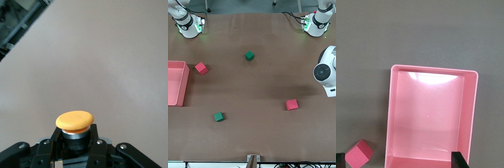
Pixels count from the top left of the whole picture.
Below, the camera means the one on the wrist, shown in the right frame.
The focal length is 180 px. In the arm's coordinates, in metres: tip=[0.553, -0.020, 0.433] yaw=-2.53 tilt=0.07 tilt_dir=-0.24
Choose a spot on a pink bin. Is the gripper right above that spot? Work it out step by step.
Pink bin: pixel (389, 116)
Where the gripper would land: (411, 99)
Gap right in the image ≈ -0.061 m
Gap up in the image ≈ -0.039 m
Image right, in the arm's axes = (cos(yaw), sin(yaw)) = (cos(-2.53), sin(-2.53)) = (-0.819, -0.574)
Image up, in the arm's axes = (-sin(yaw), cos(yaw)) = (0.574, -0.819)
Move = gap right × image right + gap up × image up = -0.061 × (-0.819, -0.574) + (-0.039) × (0.574, -0.819) = (0.028, 0.067) m
New position = tip + move = (0.553, -0.020) + (0.028, 0.067) = (0.581, 0.047) m
Length of the move = √(0.028² + 0.067²) = 0.073 m
Lined up (within 0.02 m)? 0.073 ≥ 0.02, so no
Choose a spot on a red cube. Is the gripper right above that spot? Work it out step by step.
Red cube: pixel (358, 155)
Where the gripper would land: (411, 99)
Gap right in the image ≈ -0.167 m
Gap up in the image ≈ -0.167 m
Image right, in the arm's axes = (cos(yaw), sin(yaw)) = (cos(-2.53), sin(-2.53)) = (-0.819, -0.574)
Image up, in the arm's axes = (-sin(yaw), cos(yaw)) = (0.574, -0.819)
Move = gap right × image right + gap up × image up = -0.167 × (-0.819, -0.574) + (-0.167) × (0.574, -0.819) = (0.041, 0.233) m
New position = tip + move = (0.553, -0.020) + (0.041, 0.233) = (0.594, 0.213) m
Length of the move = √(0.041² + 0.233²) = 0.237 m
Lined up (within 0.02 m)? 0.237 ≥ 0.02, so no
